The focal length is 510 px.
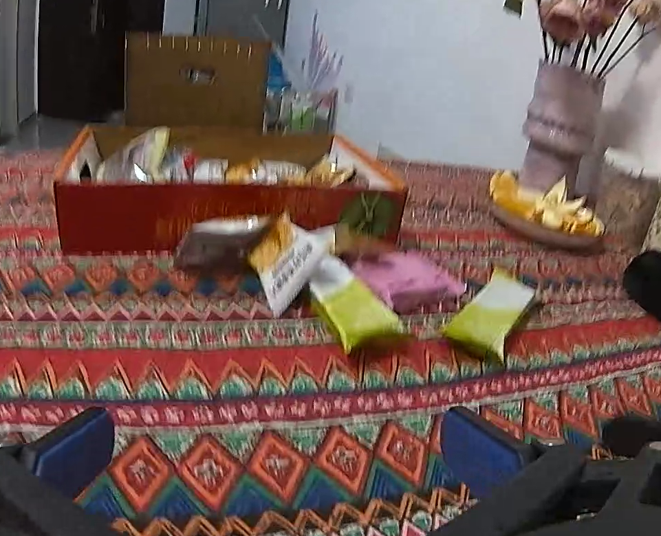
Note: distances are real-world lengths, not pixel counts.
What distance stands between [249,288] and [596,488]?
350 millimetres

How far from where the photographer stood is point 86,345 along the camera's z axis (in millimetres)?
311

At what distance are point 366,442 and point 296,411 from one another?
0.045 m

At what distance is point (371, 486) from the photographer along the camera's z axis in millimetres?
248

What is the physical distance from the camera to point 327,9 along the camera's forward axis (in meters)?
2.272

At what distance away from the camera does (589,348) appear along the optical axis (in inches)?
16.08

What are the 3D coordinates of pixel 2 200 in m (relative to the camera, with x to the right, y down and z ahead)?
(-0.373, -0.082, 0.501)

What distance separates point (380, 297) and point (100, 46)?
14.414 ft

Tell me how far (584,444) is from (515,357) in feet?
0.322

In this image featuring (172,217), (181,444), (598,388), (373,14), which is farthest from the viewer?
(373,14)

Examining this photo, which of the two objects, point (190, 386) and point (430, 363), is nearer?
point (190, 386)

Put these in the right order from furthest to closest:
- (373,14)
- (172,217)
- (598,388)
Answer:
(373,14) → (172,217) → (598,388)

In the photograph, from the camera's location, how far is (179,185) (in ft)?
1.365

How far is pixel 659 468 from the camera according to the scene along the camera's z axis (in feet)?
0.262

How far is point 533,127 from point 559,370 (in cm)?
57.7

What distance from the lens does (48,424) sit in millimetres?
241

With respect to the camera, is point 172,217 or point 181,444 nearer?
point 181,444

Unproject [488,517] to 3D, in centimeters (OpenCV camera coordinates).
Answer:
(2.5, 3.8, 7.1)

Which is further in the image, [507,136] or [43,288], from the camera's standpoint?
[507,136]

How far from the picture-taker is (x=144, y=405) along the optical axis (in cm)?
27.3

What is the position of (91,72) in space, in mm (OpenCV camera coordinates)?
(-2033, -1727, 3891)

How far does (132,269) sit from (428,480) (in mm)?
291

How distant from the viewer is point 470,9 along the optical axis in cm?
123.7
